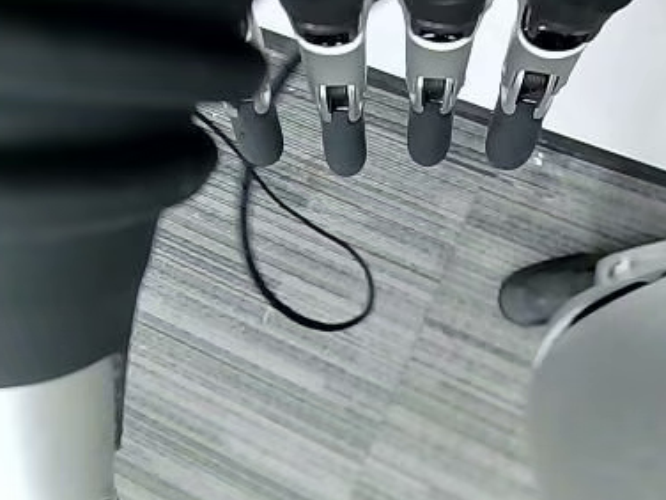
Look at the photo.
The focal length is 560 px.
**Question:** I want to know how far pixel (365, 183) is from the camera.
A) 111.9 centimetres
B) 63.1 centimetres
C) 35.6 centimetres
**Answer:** B) 63.1 centimetres

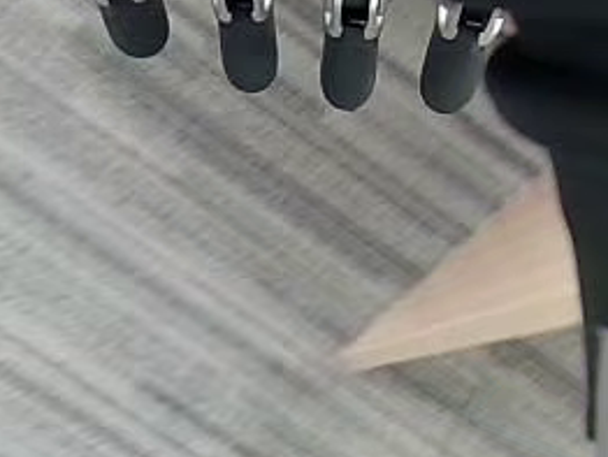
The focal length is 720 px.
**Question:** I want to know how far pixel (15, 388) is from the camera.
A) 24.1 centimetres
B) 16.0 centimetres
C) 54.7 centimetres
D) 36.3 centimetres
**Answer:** C) 54.7 centimetres

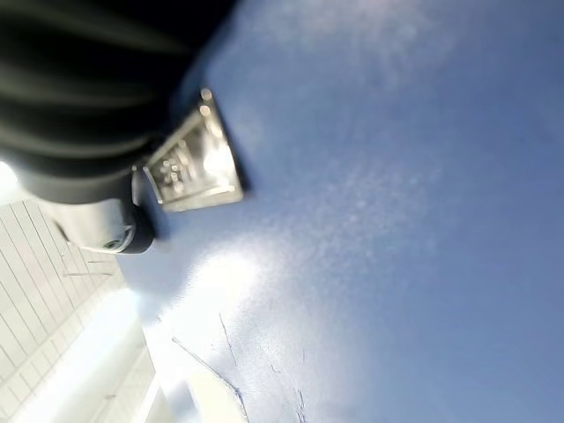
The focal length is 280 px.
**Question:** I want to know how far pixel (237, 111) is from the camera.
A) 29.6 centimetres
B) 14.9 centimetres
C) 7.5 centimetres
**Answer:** C) 7.5 centimetres

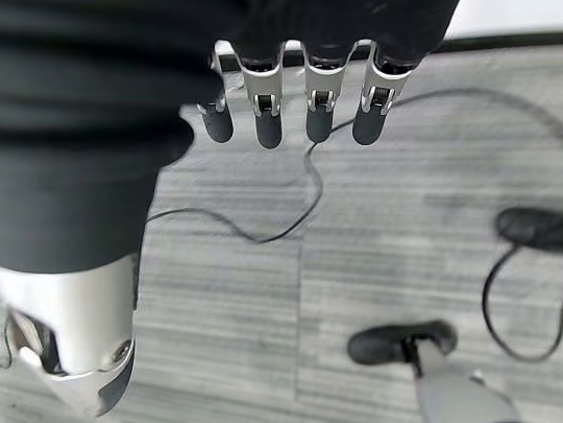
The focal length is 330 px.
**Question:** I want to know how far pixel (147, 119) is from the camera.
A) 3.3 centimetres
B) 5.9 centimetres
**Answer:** B) 5.9 centimetres

